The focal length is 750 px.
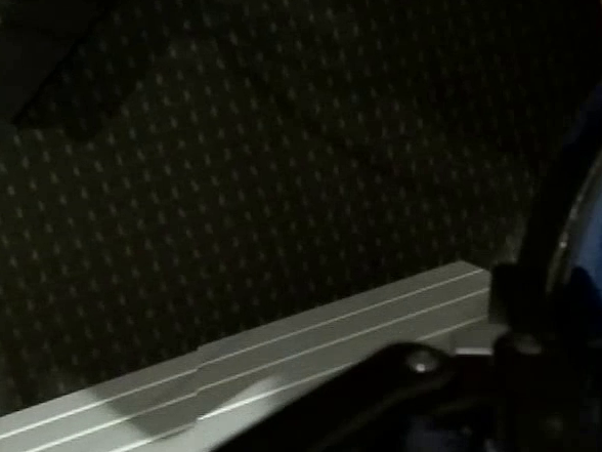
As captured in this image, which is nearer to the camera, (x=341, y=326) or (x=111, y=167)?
(x=341, y=326)

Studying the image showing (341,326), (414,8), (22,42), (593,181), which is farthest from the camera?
(414,8)

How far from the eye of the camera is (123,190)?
97.0 centimetres

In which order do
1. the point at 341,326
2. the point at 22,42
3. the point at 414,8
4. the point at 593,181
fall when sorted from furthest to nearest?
1. the point at 414,8
2. the point at 22,42
3. the point at 341,326
4. the point at 593,181

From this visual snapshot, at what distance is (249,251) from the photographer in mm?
992

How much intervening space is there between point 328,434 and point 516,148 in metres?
0.962

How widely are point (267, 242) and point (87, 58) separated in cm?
30.8

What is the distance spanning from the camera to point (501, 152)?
1006 mm

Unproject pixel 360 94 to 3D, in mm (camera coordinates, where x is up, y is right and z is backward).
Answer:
(172, 79, -984)

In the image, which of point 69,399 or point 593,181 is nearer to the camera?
point 593,181

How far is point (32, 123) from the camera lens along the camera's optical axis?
0.953m

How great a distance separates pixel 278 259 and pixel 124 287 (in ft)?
0.633

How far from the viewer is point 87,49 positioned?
950 millimetres

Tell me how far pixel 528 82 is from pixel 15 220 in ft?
2.222

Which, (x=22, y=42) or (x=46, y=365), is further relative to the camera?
(x=46, y=365)

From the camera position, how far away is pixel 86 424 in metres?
0.730

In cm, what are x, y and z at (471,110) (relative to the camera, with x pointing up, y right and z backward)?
(15.8, 23.1, -99.8)

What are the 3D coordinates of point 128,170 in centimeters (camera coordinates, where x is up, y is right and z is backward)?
(6.8, -20.8, -96.8)

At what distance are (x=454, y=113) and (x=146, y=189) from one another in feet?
1.340

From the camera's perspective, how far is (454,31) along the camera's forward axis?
0.987 meters

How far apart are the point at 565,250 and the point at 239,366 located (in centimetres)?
64.7

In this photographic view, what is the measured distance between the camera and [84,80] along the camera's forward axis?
0.953m

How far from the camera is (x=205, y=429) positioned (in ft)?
2.004
